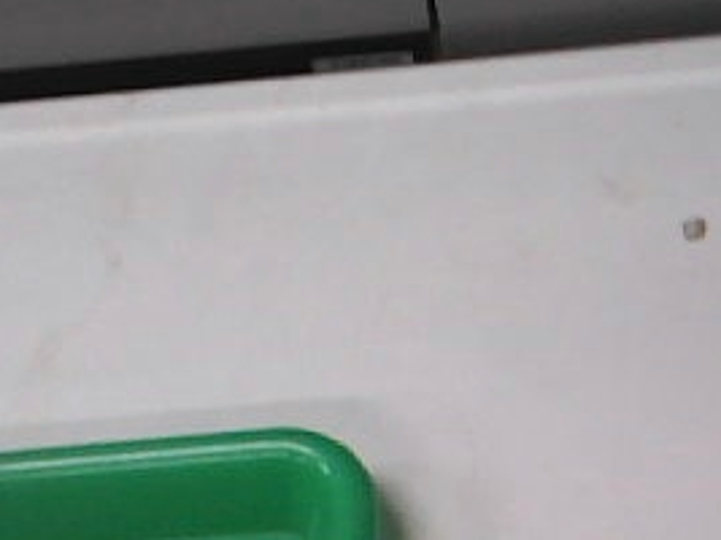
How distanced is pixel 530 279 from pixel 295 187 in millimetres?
97

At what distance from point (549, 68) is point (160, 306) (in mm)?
172

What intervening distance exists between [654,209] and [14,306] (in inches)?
8.74

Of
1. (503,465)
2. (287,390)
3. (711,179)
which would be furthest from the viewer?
(711,179)

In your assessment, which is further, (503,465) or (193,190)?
(193,190)

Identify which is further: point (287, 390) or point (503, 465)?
point (287, 390)

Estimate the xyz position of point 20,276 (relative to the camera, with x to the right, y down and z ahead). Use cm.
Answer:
(-11.8, 0.3, 47.6)

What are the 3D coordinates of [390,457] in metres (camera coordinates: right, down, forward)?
(0.009, 0.057, 0.404)

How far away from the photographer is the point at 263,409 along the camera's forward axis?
0.422 m

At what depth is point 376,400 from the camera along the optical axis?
16.44 inches

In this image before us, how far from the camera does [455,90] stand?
1.654 ft

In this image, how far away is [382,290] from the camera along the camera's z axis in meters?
0.447

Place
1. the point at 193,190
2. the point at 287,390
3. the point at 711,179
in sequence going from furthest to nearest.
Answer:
the point at 193,190 → the point at 711,179 → the point at 287,390

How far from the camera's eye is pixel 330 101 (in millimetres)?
511

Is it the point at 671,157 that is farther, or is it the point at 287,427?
the point at 671,157

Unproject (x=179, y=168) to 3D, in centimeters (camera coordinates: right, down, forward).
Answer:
(-6.6, -3.7, 49.9)

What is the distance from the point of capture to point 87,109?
527 millimetres

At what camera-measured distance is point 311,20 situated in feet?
1.673

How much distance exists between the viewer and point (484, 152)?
1.579 ft

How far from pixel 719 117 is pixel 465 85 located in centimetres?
9.6

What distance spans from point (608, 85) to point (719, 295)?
107 millimetres

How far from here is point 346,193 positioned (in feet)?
1.571

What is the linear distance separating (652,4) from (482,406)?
184mm
